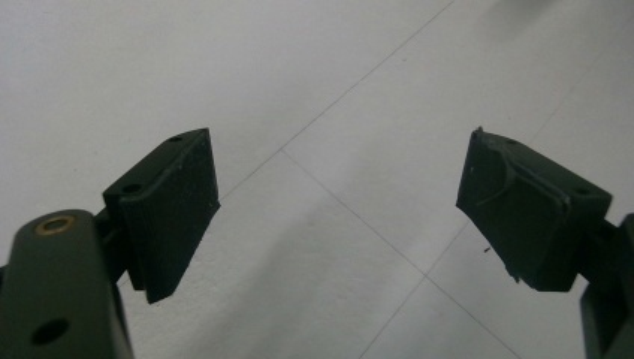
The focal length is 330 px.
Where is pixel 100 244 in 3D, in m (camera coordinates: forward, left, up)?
(0.065, 0.043, -0.013)

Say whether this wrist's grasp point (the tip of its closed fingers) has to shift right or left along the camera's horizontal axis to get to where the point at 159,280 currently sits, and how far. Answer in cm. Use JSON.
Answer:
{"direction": "left", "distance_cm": 4.2}

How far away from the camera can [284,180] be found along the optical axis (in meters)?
0.161

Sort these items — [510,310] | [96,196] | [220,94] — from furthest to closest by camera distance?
[220,94], [96,196], [510,310]

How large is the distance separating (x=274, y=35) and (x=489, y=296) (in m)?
0.186

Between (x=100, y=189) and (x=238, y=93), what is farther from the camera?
(x=238, y=93)

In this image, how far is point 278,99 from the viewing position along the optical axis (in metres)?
0.183

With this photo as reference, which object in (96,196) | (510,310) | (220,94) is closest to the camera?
(510,310)

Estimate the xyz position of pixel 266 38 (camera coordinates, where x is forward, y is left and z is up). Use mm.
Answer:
(204, 32, 89)

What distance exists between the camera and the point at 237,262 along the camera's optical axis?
14.4 cm

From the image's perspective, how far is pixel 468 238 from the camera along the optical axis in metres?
0.146

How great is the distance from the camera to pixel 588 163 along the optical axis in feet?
0.527

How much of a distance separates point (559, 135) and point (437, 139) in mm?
64

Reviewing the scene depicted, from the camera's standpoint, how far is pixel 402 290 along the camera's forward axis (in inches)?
5.41

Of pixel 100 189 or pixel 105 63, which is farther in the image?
pixel 105 63

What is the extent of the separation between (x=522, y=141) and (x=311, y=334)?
141 millimetres

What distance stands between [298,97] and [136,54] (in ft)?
0.352

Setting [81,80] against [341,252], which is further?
[81,80]

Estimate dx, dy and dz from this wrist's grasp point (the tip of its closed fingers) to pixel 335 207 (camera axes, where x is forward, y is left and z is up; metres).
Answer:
(0.047, -0.004, -0.018)

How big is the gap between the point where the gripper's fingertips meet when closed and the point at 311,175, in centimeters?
5.5

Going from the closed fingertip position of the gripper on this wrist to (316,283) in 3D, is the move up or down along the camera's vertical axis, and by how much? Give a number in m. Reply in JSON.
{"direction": "down", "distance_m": 0.049}

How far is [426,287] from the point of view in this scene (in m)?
0.138

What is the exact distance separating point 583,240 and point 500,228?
0.019 meters

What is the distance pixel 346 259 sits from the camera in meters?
0.144

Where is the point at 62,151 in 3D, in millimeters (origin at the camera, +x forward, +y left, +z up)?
(170, 135, 15)

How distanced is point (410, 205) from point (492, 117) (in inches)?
2.80

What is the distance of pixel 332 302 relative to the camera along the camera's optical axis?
0.446ft
